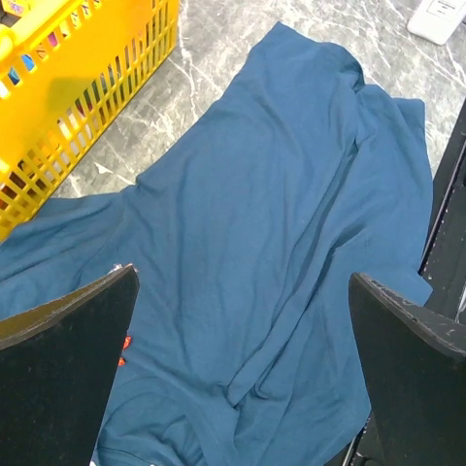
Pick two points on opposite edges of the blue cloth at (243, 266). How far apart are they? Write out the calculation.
True span: about 42.0 cm
Edges: (162, 159), (363, 423)
Apparent span = sqrt((363 - 162)^2 + (423 - 159)^2) = 332 px
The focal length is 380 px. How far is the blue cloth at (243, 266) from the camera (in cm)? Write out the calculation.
Depth = focal length * true span / apparent span = 380 * 42.0 / 332 = 48.1 cm
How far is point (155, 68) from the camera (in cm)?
55.5
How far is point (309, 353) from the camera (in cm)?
45.7
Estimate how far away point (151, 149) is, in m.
0.529
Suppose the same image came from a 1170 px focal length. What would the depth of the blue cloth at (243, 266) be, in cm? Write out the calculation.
Depth = focal length * true span / apparent span = 1170 * 42.0 / 332 = 148.0 cm
